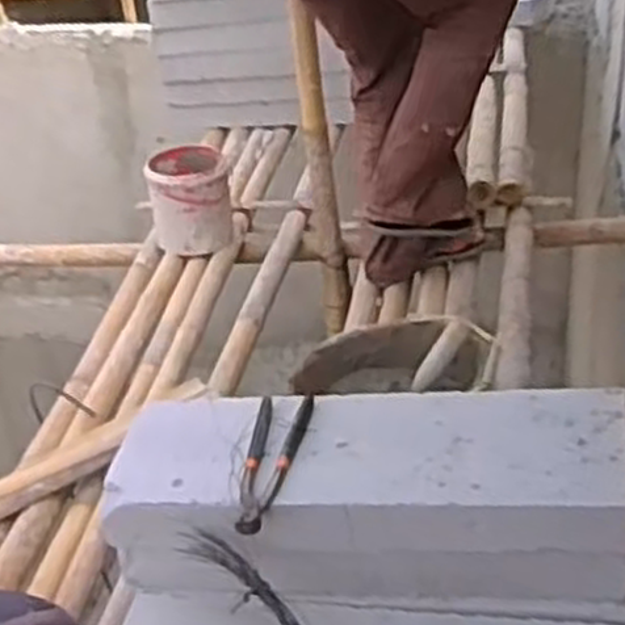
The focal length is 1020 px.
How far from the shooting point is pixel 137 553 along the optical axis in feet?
3.962

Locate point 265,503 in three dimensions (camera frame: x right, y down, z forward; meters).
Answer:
(-0.051, 0.210, 1.108)

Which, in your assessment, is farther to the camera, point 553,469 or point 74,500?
point 74,500

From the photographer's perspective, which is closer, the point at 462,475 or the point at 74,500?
the point at 462,475

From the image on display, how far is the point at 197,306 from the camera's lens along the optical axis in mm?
2209

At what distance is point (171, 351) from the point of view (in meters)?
2.033

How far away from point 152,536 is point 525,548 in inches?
16.83

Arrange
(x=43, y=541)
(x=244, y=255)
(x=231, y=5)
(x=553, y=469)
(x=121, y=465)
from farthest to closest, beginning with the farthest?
(x=231, y=5)
(x=244, y=255)
(x=43, y=541)
(x=121, y=465)
(x=553, y=469)

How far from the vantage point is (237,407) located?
1.250 m

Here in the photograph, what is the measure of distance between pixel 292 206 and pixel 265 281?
0.396 m

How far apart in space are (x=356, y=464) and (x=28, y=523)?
70.2 centimetres

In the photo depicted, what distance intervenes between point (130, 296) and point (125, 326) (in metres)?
0.143

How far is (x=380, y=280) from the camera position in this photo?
6.892 feet

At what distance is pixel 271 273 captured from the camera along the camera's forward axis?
7.374ft

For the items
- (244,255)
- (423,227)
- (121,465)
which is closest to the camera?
(121,465)

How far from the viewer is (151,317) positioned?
7.057 feet

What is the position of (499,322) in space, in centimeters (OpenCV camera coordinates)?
(35.7, 2.1, 196.3)

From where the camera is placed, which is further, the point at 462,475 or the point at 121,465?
the point at 121,465

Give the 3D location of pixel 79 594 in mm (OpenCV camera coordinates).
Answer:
(-348, 420, 1483)

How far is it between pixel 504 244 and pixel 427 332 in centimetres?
77.9

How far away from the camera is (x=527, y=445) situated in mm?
1112

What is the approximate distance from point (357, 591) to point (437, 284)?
1034 mm

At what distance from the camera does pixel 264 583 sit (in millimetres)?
1086
